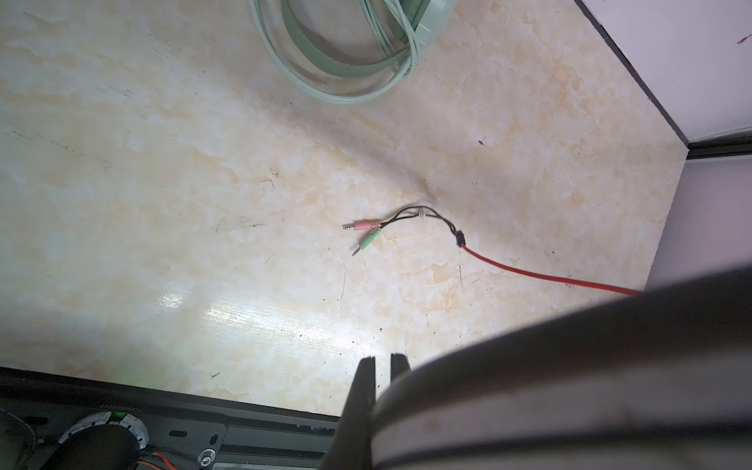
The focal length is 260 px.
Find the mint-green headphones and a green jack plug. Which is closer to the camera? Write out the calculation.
Mint-green headphones: pixel (421, 17), depth ≈ 26.5 cm
Green jack plug: pixel (374, 234), depth ≈ 34.6 cm
Compare the depths: 26.5 < 34.6
Closer to the camera: mint-green headphones
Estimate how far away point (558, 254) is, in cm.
48.7
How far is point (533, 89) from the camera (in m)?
0.428
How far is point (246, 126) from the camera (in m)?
0.280
